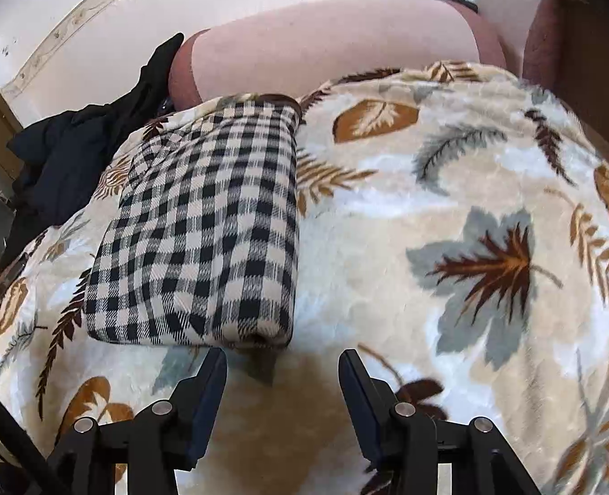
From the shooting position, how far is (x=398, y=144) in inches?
12.54

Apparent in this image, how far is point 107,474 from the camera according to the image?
0.140ft

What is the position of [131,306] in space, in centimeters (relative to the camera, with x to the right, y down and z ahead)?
(-14.1, 4.5, 19.0)

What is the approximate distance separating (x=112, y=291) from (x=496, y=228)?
0.350m

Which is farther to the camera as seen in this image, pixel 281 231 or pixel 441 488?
pixel 281 231

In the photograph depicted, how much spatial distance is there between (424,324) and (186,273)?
17.6 centimetres

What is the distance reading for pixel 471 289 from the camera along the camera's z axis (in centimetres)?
18.0

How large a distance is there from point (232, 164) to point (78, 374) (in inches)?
10.42

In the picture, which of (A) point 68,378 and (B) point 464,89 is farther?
(B) point 464,89

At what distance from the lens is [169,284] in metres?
0.186

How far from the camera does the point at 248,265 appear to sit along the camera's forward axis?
0.170 metres

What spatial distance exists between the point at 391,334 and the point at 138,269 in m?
0.200

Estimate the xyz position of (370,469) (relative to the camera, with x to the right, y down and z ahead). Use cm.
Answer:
(4.1, 12.4, 11.7)

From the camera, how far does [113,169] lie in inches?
18.00

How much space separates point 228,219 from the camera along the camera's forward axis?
0.199 metres

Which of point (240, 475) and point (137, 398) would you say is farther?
point (137, 398)

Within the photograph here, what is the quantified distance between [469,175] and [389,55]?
1.179ft

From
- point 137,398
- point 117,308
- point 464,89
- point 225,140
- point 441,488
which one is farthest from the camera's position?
point 464,89

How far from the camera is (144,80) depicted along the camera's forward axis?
516 mm

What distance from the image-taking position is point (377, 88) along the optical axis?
0.426 m

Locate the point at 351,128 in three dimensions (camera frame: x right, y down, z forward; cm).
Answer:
(6.7, -16.8, 36.1)

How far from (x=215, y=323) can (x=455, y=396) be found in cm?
15.9

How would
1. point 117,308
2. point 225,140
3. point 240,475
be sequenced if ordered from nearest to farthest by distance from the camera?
point 240,475
point 117,308
point 225,140
